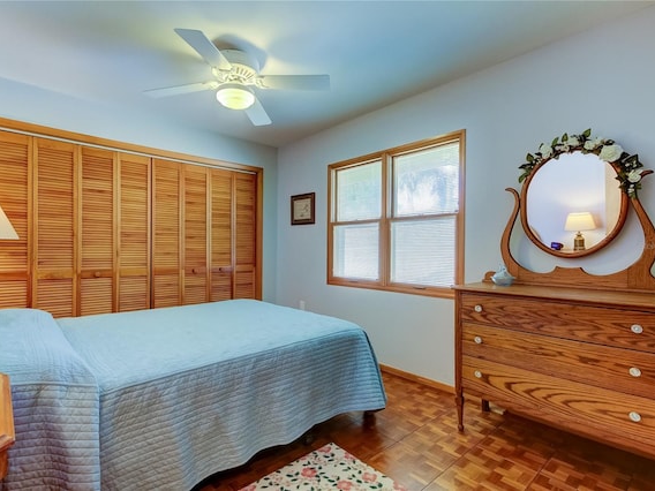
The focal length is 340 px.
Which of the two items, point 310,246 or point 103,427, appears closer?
point 103,427

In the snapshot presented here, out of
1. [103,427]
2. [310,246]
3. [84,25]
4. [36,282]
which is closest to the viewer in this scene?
[103,427]

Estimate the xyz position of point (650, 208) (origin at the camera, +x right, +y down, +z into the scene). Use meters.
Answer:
(1.75, -0.20, 1.94)

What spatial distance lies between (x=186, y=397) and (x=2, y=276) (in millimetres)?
2334

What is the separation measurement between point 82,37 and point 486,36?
8.22 feet

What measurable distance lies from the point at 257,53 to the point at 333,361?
2.04 m

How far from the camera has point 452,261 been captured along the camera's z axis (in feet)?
9.27

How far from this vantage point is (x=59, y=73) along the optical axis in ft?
8.08

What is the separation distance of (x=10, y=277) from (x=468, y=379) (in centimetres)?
351

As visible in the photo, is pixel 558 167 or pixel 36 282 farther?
pixel 36 282

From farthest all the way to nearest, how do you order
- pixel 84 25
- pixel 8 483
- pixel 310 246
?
pixel 310 246, pixel 84 25, pixel 8 483

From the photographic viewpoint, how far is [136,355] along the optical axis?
61.7 inches

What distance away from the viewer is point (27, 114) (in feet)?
8.70

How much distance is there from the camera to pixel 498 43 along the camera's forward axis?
224 centimetres

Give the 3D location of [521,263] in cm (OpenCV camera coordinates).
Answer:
(132, 12, 240)

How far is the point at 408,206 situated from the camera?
124 inches

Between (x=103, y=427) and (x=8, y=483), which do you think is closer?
(x=8, y=483)

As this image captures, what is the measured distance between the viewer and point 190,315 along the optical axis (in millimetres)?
2493

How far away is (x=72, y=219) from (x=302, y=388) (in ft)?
8.50

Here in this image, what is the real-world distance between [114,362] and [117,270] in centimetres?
202

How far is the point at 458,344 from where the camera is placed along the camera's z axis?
2196mm

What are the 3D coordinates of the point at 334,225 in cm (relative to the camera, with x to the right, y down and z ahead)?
(7, -22, 377)

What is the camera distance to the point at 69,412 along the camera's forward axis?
3.65ft
